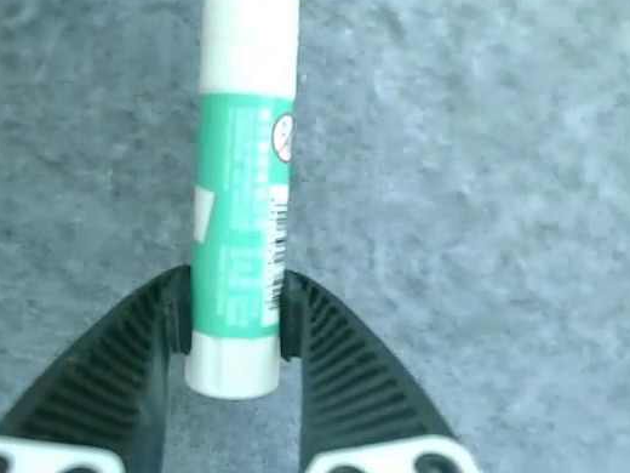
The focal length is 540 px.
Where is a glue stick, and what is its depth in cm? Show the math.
Location: (250, 15)
Edge pixels: (197, 186), (289, 191)
Span in pixels = √((289 − 197)² + (191 − 186)²) = 92 px
True span ≈ 2.0 cm
Distance from the camera = focal length × true span ÷ span in pixels = 540 × 2.0 ÷ 92 = 11.7 cm
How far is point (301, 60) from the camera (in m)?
0.159
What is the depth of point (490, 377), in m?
0.162
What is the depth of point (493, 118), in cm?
15.9
